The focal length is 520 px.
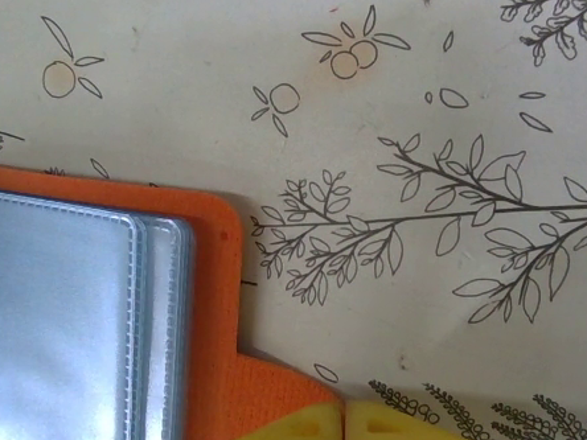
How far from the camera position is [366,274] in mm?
94

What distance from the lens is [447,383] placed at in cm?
9.0

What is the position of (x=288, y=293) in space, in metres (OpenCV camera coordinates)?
(-0.001, 0.014, 0.100)

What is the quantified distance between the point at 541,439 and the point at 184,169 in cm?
8.3

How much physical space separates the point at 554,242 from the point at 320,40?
54mm

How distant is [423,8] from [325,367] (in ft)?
0.221

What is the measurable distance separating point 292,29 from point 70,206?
53 millimetres

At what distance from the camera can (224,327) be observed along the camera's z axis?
99 millimetres

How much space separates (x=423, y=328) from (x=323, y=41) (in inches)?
2.17

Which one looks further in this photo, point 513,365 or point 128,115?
point 128,115

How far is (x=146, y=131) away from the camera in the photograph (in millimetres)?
109

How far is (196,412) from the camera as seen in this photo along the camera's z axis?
0.101 m

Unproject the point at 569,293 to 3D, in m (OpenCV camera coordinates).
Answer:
(0.046, 0.012, 0.082)

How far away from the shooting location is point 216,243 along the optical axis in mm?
99

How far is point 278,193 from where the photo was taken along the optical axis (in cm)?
9.9

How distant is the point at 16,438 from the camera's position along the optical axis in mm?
109

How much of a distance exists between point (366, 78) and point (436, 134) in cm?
1.6

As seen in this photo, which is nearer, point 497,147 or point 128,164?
point 497,147

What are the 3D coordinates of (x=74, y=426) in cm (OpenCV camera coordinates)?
(-4.3, 4.1, 10.4)

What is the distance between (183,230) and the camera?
0.095 meters

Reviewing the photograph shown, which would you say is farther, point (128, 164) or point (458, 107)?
point (128, 164)
